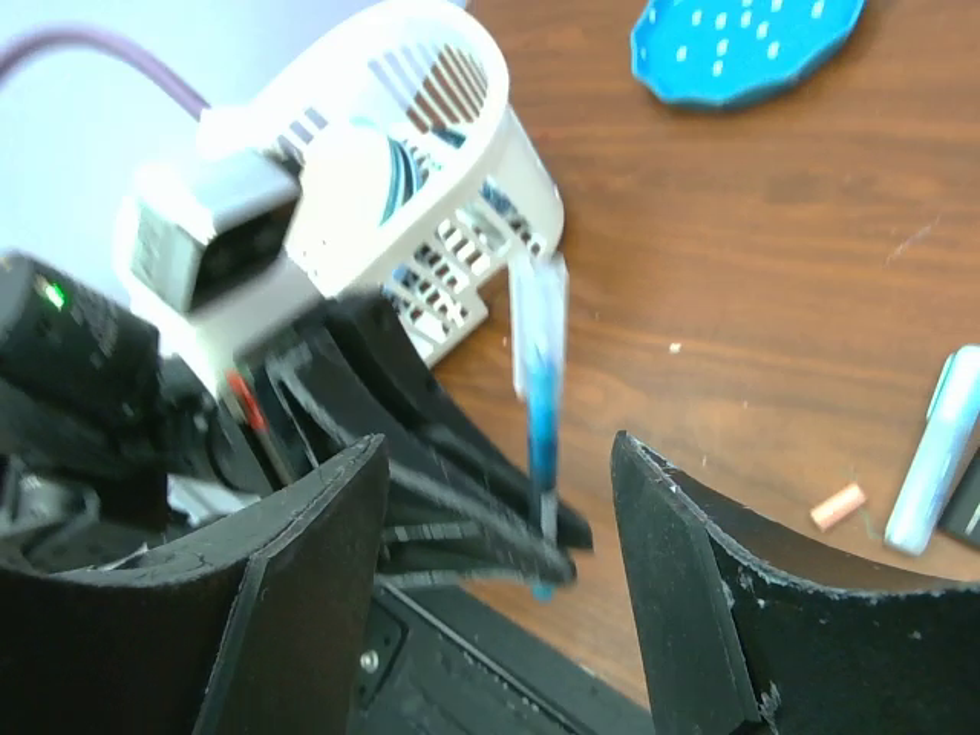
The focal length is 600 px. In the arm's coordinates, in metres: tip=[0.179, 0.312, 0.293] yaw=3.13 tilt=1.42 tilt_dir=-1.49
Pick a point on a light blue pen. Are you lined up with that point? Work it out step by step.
Light blue pen: pixel (954, 406)
Going straight down, the gripper lands at: (744, 603)
Error right in the picture ≈ 0.131 m
Error up in the picture ≈ 0.087 m
Picture right, in the arm's axes = (cos(yaw), sin(yaw)) = (cos(3.13), sin(3.13)) = (-1.000, 0.012)
Picture up, in the arm's axes = (-sin(yaw), cos(yaw)) = (-0.012, -1.000)
Move = error right × picture right + error up × picture up = 0.131 × (-1.000, 0.012) + 0.087 × (-0.012, -1.000) = (-0.132, -0.085) m
Target = tip + move = (0.179, 0.312) + (-0.132, -0.085) = (0.047, 0.227) m
Distance to move = √((-0.132)² + (-0.085)²) = 0.157 m
Lined up (within 0.02 m)? 0.157 ≥ 0.02, so no
